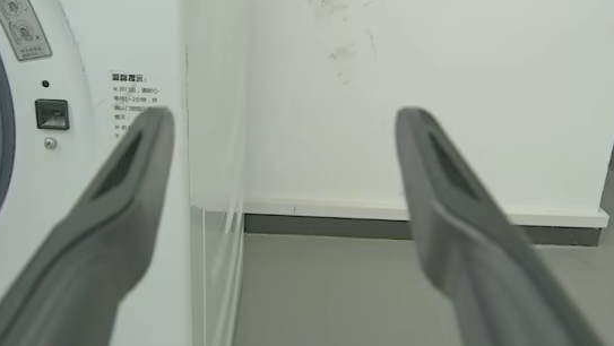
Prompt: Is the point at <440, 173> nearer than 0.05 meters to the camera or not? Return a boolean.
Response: False

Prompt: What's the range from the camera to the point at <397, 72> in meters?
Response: The camera is 1.005 meters from the point at <397, 72>.

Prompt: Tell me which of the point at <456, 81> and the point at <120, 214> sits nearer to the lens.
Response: I'd say the point at <120, 214>.

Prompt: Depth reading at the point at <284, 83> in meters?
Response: 1.017 meters or so.

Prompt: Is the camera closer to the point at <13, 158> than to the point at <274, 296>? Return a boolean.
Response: True

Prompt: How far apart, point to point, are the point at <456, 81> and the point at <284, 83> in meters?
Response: ~0.311 meters

